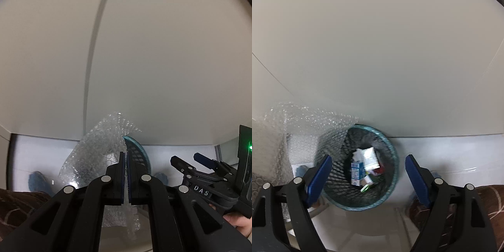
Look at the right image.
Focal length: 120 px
the pale floor seen at (x=454, y=151) depth from viewpoint: 550 millimetres
lens-to-blue-and-white carton seen at (x=356, y=172) distance: 474 millimetres
depth order the green box seen at (x=368, y=187) vs pixel (x=351, y=158) - farther: pixel (x=351, y=158)
pixel (x=404, y=33)-pixel (x=463, y=91) closer to camera: pixel (x=404, y=33)
farther one between pixel (x=304, y=99) and pixel (x=357, y=171): pixel (x=357, y=171)
straight-line distance the green box seen at (x=368, y=187) to the pale floor seen at (x=454, y=151): 485 millimetres
camera-nearest of pixel (x=415, y=103) and pixel (x=409, y=41): pixel (x=409, y=41)
